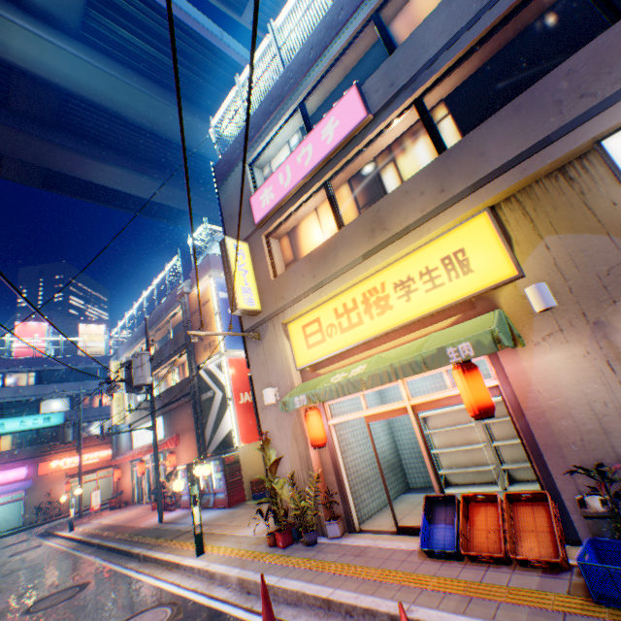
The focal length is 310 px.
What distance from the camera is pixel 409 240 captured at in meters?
6.39

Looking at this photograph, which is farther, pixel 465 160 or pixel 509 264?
pixel 465 160

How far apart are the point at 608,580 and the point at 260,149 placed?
39.5 ft

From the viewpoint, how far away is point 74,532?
17.5 m

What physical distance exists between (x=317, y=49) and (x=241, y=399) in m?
14.1

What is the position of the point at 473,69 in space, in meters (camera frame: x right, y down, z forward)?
(3.33, -4.94, 6.37)

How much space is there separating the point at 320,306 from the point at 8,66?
23.1m

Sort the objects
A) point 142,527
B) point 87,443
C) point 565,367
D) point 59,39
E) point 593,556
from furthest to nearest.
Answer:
point 87,443 > point 59,39 > point 142,527 > point 565,367 > point 593,556

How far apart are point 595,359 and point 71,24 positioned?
26825 mm

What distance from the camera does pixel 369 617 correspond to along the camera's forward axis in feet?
14.2

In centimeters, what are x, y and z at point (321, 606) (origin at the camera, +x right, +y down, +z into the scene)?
(18, 470, 492)

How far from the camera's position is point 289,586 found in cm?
546

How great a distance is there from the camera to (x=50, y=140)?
2123cm

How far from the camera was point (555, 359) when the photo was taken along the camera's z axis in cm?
485

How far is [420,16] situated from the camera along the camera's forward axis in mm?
7305

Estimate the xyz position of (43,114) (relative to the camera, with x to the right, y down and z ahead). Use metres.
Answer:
(-17.82, -13.04, 20.70)

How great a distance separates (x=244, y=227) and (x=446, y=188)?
6.84 m

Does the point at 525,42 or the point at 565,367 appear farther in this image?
the point at 525,42

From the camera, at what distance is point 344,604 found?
15.2ft

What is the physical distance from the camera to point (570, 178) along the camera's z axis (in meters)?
4.89

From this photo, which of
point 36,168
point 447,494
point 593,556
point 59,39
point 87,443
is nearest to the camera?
point 593,556

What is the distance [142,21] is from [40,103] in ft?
28.3

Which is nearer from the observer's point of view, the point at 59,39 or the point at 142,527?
the point at 142,527
